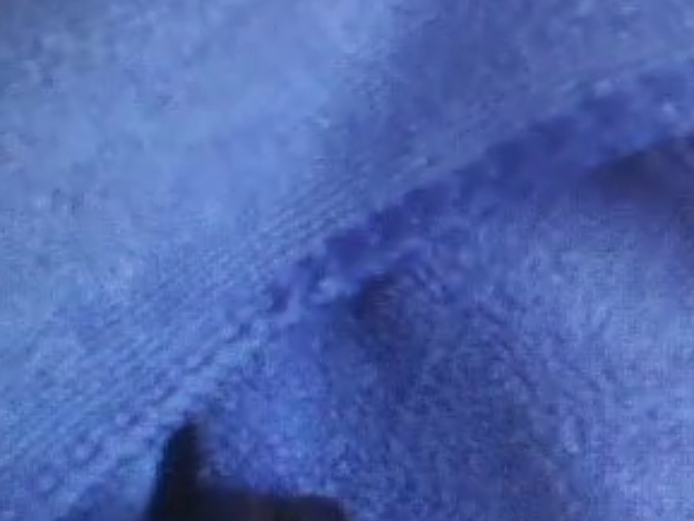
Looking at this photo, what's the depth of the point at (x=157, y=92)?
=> 0.104 metres.
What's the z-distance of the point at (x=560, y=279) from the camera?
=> 0.110 metres.
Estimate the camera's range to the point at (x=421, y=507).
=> 0.111 metres.
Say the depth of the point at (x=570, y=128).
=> 0.106 metres.
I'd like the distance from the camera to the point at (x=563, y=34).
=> 0.107 metres.
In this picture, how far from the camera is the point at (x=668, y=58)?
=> 0.104 metres.
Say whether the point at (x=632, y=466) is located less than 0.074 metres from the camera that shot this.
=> No.
